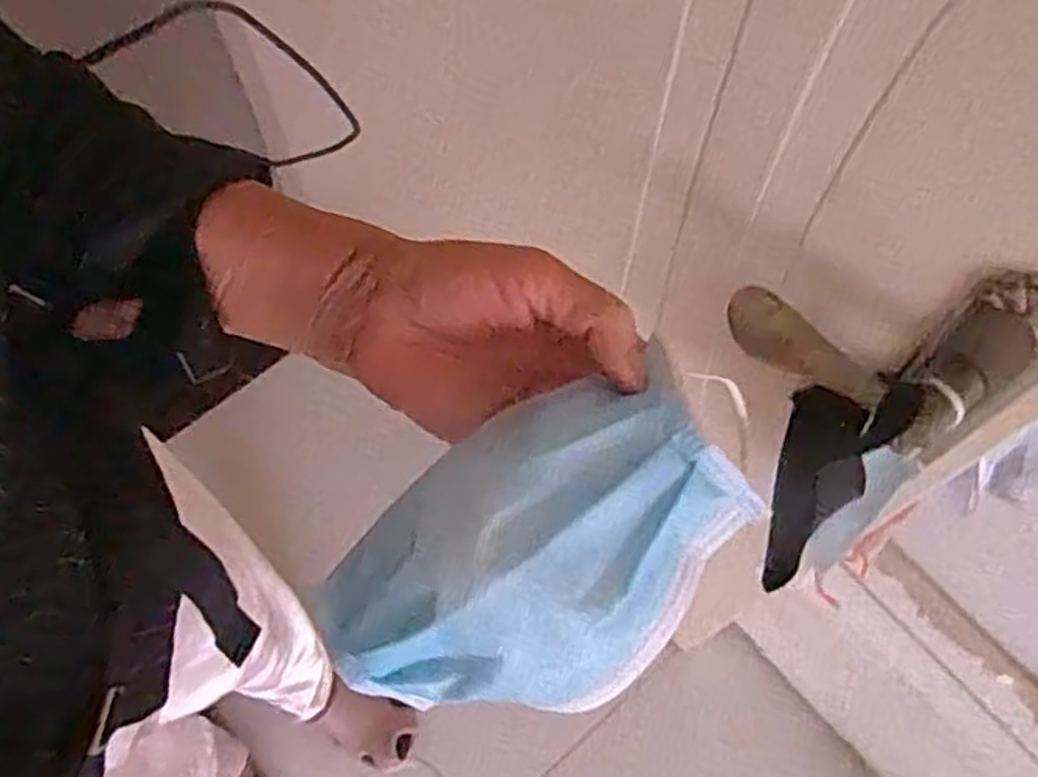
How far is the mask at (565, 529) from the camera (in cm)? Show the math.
Edges: (348, 686), (709, 433)
True span ≈ 15.1 cm
Span in pixels = √((709 - 348)² + (686 - 433)²) = 441 px
Focal length ≈ 870 px
Depth = focal length · true span / span in pixels = 870 · 15.1 / 441 = 29.8 cm
